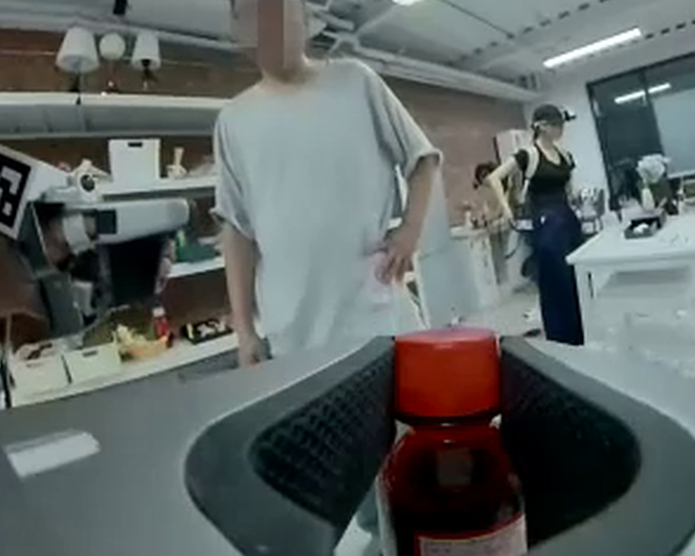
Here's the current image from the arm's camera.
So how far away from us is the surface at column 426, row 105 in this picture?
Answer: About 360.8 centimeters
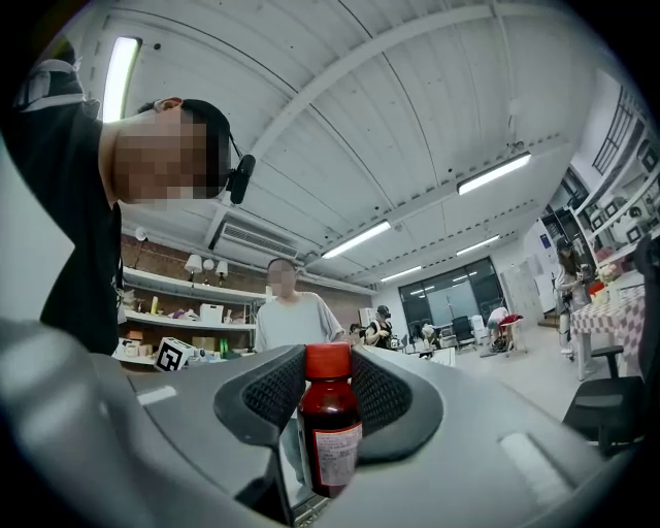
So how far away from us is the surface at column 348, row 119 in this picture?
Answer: About 108.9 centimeters
